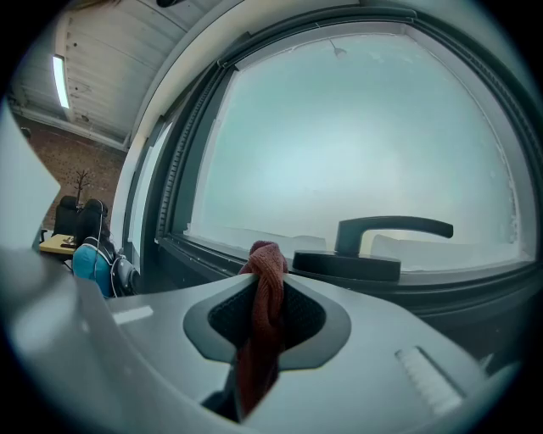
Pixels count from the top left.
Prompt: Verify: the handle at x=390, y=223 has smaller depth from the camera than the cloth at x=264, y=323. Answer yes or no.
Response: No.

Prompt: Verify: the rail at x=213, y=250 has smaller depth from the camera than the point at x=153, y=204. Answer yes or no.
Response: Yes.

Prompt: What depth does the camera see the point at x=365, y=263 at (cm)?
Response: Approx. 10.8 centimeters.

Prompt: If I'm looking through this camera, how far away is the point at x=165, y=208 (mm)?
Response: Approx. 289 millimeters.

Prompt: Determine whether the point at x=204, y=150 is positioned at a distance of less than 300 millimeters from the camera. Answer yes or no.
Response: No.

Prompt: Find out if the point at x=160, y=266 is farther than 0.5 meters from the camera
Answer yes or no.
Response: No.

